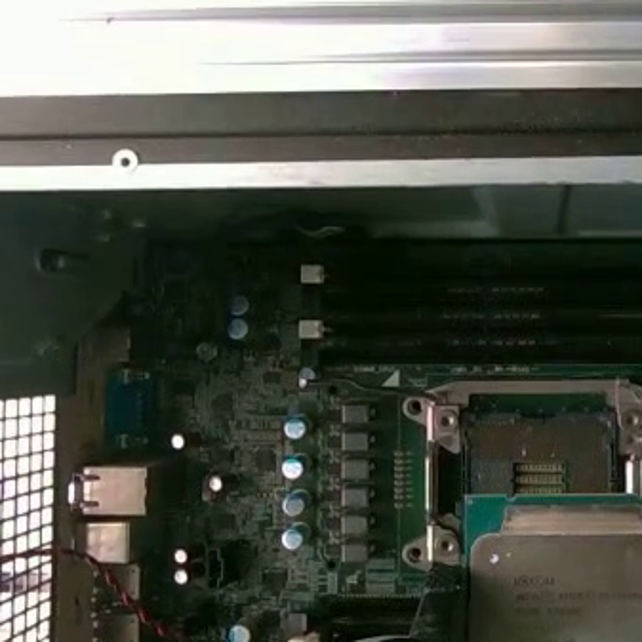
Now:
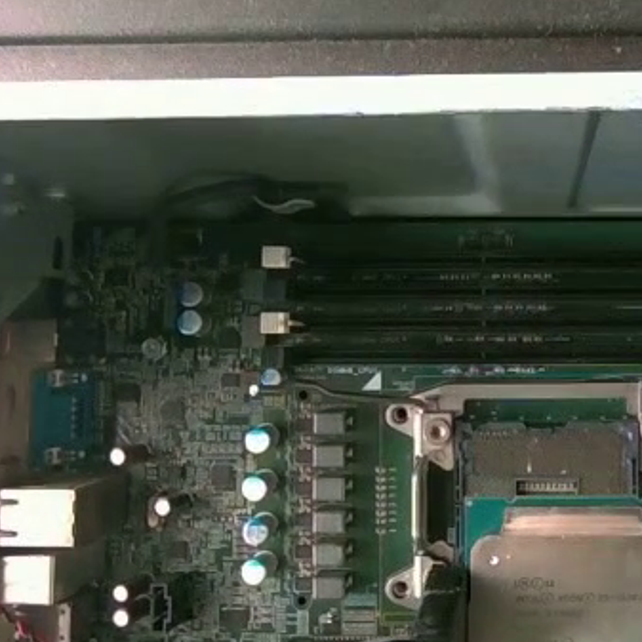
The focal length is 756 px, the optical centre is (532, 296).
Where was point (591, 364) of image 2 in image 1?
[576, 364]
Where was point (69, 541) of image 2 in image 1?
[142, 510]
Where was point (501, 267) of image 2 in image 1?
[501, 282]
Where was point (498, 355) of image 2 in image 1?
[498, 356]
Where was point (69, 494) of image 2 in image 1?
[141, 471]
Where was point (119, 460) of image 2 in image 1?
[179, 444]
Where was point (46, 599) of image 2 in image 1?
[122, 558]
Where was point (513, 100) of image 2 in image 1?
[506, 176]
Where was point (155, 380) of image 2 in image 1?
[207, 377]
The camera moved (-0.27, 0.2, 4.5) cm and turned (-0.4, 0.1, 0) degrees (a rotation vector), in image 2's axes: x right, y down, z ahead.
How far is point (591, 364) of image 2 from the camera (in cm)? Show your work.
In image 1: (576, 364)
Lens distortion: small
Corrected for the turn = (576, 364) rotated by (0.4, -0.1, 0) degrees = (575, 359)
Parallax in x = 575 - 591 = -16 px
Pixels from centre = 575 - 532 = 43 px
Depth = (focal length * move right - pixels from centre * move ahead) / parallax = (756 * (-0.27) - 43 * 4.5) / (-16) = (-204.12 - 193.5) / (-16) = -397.62 / (-16) = 24.9 cm
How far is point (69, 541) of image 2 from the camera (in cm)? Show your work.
In image 1: (142, 510)
Lens distortion: too large to triangulate
Depth by eye ≈ 21.6 cm
